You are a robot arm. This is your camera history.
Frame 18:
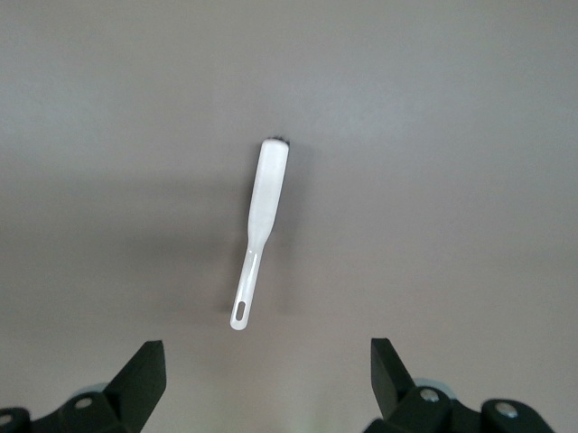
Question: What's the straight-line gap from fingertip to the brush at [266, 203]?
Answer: Something like 35.2 cm.

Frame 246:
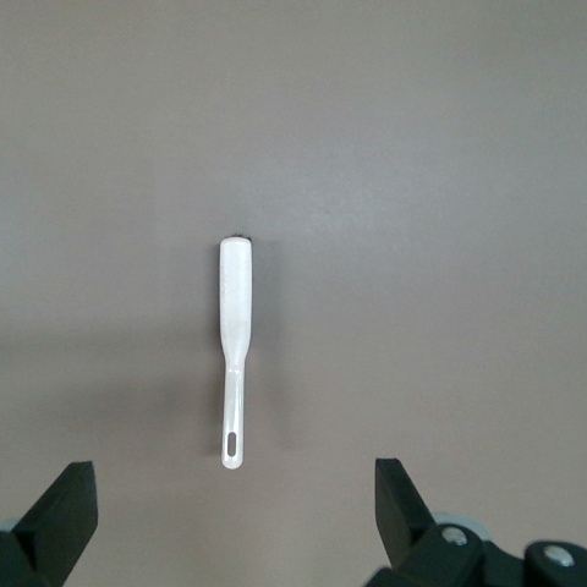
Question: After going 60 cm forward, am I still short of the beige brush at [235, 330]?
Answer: No.

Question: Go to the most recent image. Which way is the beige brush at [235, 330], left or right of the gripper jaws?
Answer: From what I can see, left.

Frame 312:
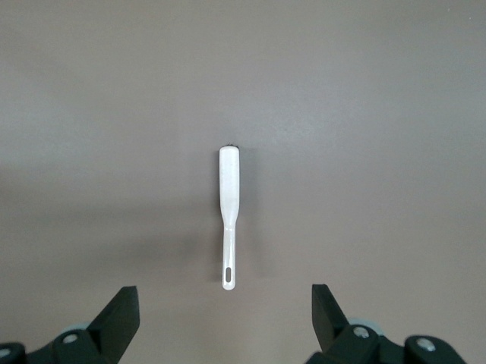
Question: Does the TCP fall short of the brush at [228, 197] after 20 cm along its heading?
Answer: Yes.

